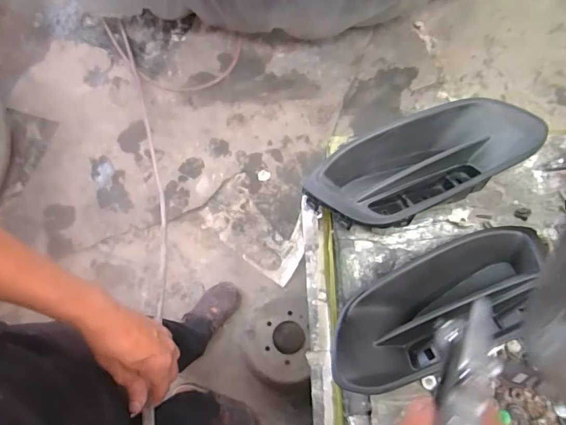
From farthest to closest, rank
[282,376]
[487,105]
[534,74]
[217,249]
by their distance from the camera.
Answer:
[534,74]
[217,249]
[282,376]
[487,105]

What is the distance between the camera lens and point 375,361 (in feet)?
1.49

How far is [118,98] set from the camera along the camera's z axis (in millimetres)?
1523

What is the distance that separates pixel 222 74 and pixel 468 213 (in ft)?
4.05

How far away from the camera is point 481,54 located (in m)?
1.50

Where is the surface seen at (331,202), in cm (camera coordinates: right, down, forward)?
(6.2, -1.2, 51.1)

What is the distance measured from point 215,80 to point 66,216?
2.406 ft

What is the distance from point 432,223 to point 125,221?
111.9 centimetres

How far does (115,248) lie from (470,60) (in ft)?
4.77

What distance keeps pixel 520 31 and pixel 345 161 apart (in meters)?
1.42

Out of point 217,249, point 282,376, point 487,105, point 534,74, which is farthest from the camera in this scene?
point 534,74

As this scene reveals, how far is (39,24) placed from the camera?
1698mm

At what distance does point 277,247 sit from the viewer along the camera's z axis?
1.34 metres

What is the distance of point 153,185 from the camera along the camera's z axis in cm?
141.4

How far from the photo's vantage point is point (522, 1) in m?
1.55

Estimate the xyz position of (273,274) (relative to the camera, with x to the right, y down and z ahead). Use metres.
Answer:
(-0.030, 0.204, 1.319)

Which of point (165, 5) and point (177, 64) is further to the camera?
point (177, 64)

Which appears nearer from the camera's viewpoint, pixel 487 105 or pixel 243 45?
pixel 487 105

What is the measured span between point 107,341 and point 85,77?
140.2 centimetres

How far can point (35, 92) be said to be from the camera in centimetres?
150.0

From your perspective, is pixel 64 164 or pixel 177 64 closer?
pixel 64 164

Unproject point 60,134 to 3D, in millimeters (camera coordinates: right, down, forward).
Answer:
(-811, -285, 1453)

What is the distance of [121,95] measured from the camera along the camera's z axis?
4.990ft
